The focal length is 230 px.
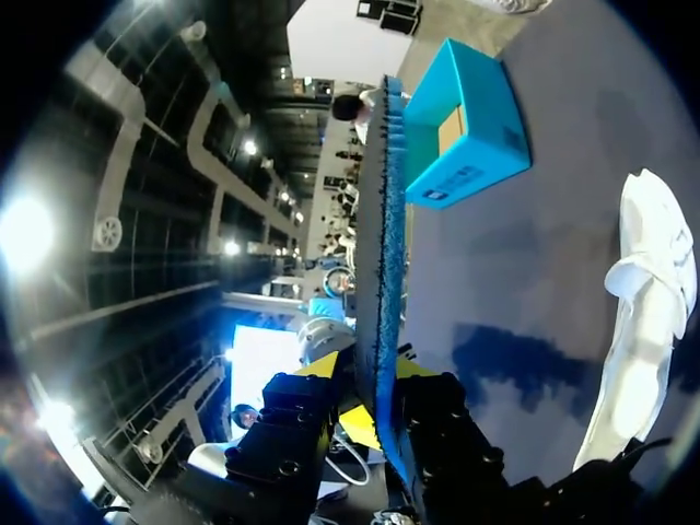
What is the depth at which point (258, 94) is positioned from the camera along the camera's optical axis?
5.434 m

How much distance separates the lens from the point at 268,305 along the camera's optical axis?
6.016m

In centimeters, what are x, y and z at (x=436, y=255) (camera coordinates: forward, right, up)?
(65.0, 21.0, 4.0)

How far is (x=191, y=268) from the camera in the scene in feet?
15.445

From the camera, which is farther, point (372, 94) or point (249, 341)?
point (249, 341)

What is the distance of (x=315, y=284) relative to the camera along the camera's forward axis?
21.398ft

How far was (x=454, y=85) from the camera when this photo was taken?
42.2 cm

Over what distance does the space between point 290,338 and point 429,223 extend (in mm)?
1460

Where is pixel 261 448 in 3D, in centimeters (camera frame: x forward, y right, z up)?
(5.3, -3.4, -5.9)

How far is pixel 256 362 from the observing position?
1.603m

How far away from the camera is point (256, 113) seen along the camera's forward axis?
19.306ft

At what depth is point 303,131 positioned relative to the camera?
6989 mm

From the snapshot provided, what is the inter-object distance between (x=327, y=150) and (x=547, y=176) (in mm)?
7964

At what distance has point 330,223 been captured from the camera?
7170 millimetres

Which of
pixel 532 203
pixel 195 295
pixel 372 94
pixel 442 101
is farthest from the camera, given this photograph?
pixel 195 295

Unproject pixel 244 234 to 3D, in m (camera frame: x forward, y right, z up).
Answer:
(6.751, -3.944, 1.127)

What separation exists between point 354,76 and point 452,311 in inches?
227.15

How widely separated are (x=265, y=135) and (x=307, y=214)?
357.7 centimetres

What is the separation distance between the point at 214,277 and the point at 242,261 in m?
1.248

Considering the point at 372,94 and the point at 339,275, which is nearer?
the point at 372,94

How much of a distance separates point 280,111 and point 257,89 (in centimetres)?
126.1

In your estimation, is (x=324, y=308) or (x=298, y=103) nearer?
(x=324, y=308)

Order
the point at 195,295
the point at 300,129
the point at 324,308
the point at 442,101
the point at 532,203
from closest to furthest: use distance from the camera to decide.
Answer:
the point at 532,203 → the point at 442,101 → the point at 324,308 → the point at 195,295 → the point at 300,129
